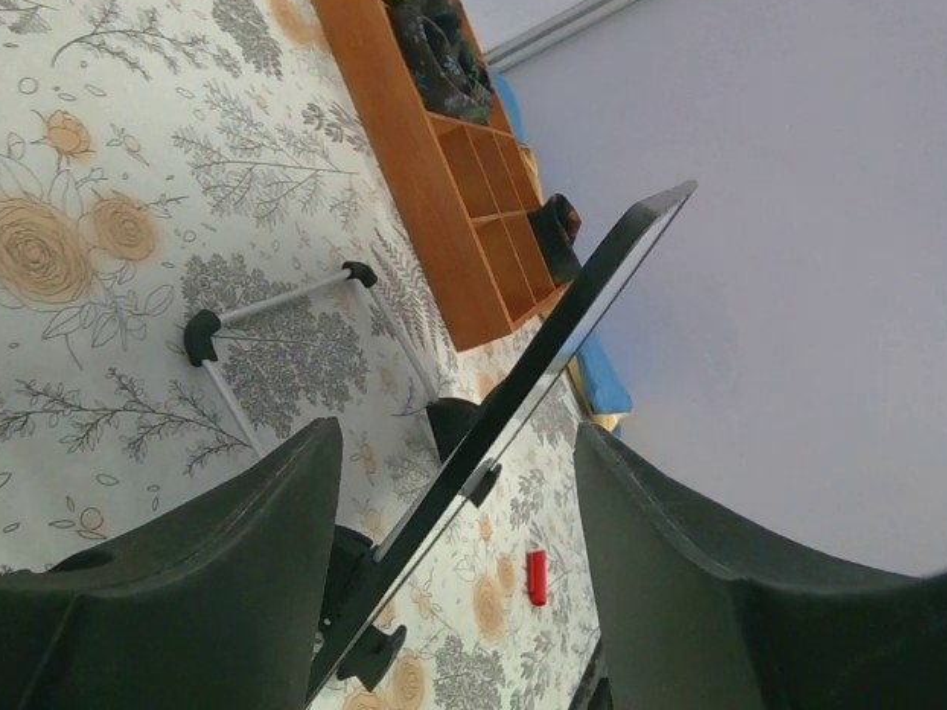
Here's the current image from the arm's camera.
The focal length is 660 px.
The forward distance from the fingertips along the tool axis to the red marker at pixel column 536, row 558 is 4.6 inches.
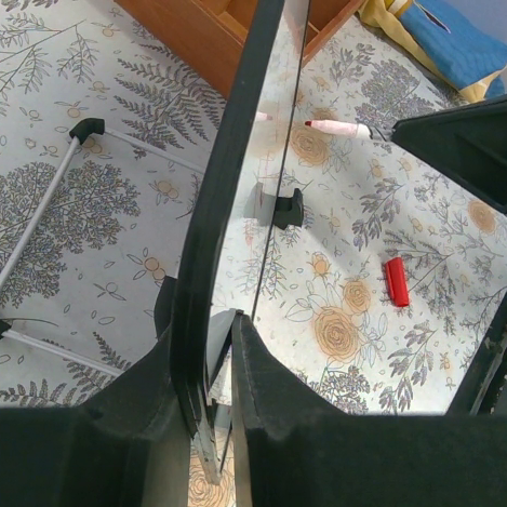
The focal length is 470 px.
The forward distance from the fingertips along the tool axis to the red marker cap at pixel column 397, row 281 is 6.0 inches.
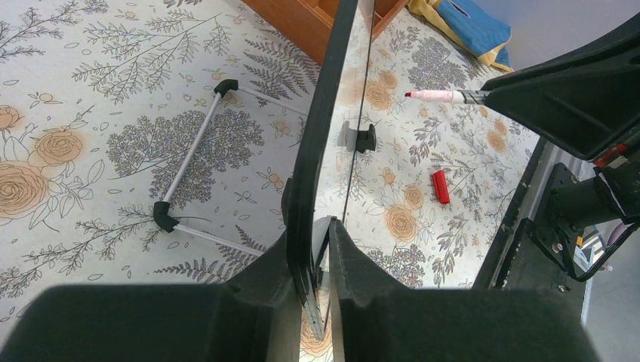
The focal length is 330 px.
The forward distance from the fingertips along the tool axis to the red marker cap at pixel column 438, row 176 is 7.0 inches.
